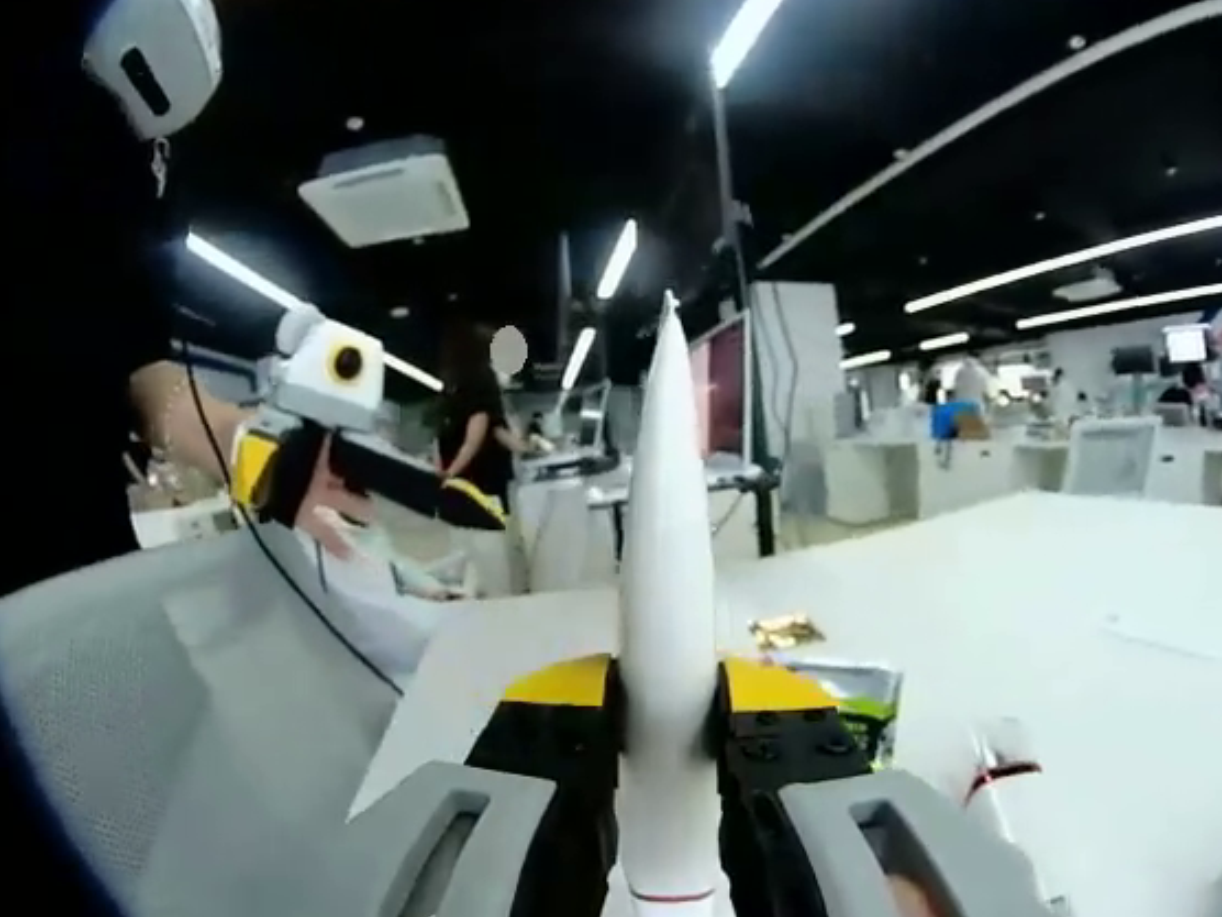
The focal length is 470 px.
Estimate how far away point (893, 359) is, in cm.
531.0
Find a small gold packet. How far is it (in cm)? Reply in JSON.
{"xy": [785, 632], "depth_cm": 41.3}
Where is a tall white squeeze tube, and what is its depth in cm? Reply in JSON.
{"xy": [686, 830], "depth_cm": 8.7}
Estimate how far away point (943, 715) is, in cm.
23.2
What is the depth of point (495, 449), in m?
2.051
